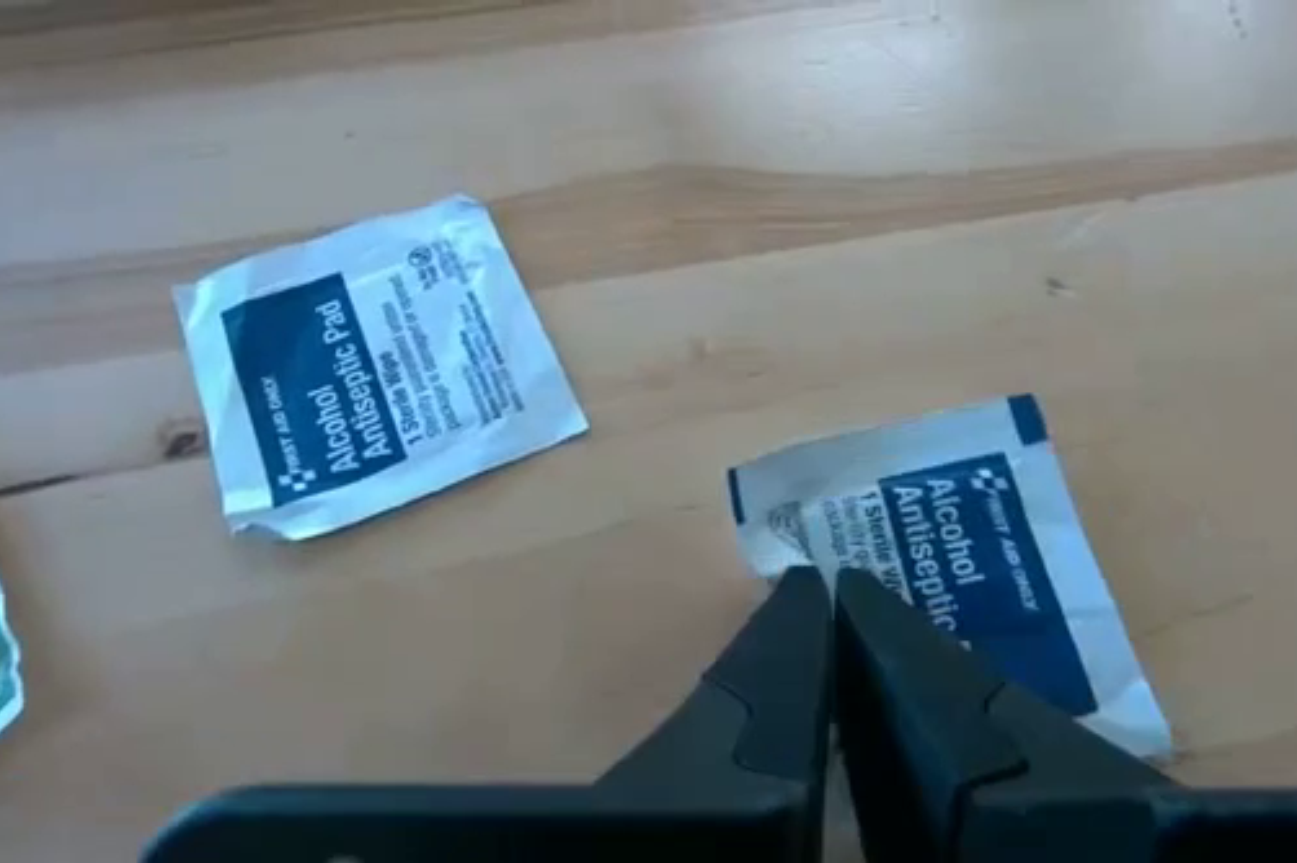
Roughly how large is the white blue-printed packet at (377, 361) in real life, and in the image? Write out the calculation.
Physical size ~ 4.8 cm
Endpoints: (208, 425), (530, 304)
Apparent size = sqrt((530 - 208)**2 + (425 - 304)**2) = 344 px
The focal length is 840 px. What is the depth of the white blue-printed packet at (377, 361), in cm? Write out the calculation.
Distance = focal length * physical size / apparent size = 840 * 4.8 / 344 = 11.7 cm
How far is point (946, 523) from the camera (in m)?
0.111
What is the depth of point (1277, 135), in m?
0.140
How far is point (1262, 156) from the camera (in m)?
0.138
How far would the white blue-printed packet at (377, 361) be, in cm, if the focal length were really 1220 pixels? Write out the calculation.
Distance = focal length * physical size / apparent size = 1220 * 4.8 / 344 = 17.0 cm
